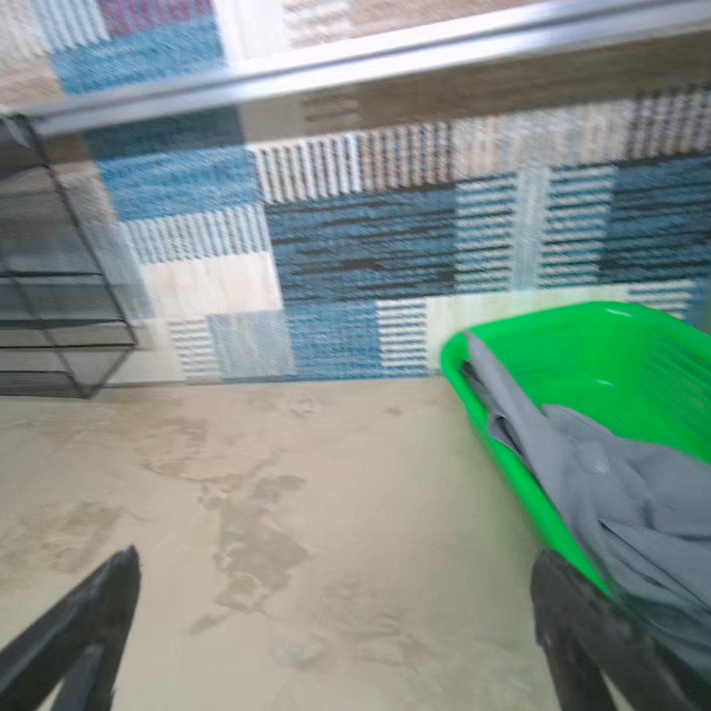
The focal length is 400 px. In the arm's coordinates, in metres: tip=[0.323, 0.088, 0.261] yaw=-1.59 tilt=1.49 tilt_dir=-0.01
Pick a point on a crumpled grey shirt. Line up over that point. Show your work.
Crumpled grey shirt: at (665, 523)
Spot straight below the gripper: below the image
Offset right in the image ≈ 0.217 m
Offset up in the image ≈ 0.128 m
Image right, in the arm's axes = (cos(yaw), sin(yaw)) = (cos(-1.59), sin(-1.59)) = (-0.019, -1.000)
Image up, in the arm's axes = (-sin(yaw), cos(yaw)) = (1.000, -0.019)
Move = offset right × image right + offset up × image up = 0.217 × (-0.019, -1.000) + 0.128 × (1.000, -0.019) = (0.124, -0.219) m
New position = tip + move = (0.323, 0.088) + (0.124, -0.219) = (0.447, -0.131) m
Distance to move = √(0.124² + (-0.219)²) = 0.252 m
Lined up already (within 0.02 m)? 0.252 ≥ 0.02, so no
